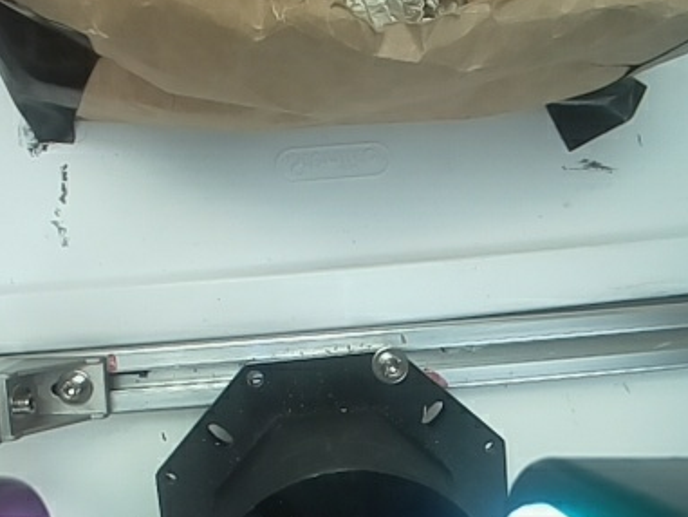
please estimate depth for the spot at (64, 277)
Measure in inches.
Close to 10.5 in.
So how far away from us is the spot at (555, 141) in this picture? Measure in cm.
I'd estimate 28.7 cm.
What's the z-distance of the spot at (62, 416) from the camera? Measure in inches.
About 10.0 in.
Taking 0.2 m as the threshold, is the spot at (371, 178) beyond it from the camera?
Yes.
